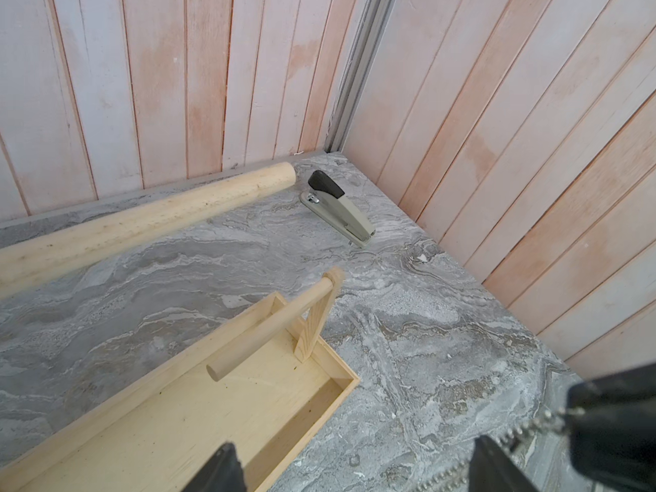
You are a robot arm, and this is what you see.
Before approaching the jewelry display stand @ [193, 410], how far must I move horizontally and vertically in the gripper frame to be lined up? Left: 0.166 metres; down: 0.199 metres.
